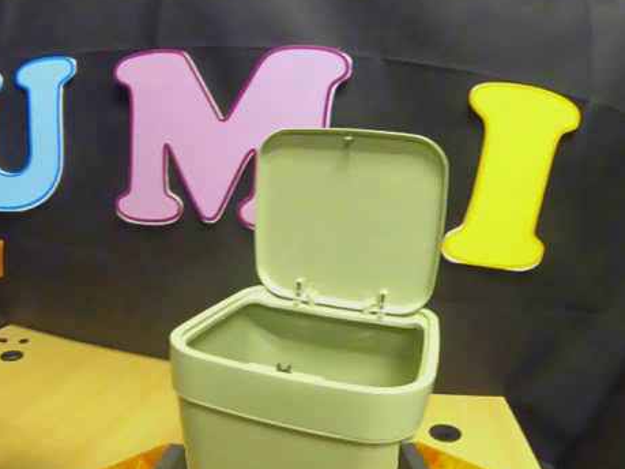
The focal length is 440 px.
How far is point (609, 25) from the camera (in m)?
0.427
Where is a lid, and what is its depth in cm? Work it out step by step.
Position in the image: (350, 183)
Edge pixels: (256, 206), (442, 229)
Size in the image = √((442 − 256)² + (229 − 206)²) = 187 px
Real size ≈ 20.0 cm
Distance from the camera = focal length × real size / size in the image = 440 × 20.0 / 187 = 47.1 cm
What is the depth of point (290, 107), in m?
0.565
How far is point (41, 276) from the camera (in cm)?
75.4
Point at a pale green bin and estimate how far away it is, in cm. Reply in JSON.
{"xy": [308, 357], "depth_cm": 50.8}
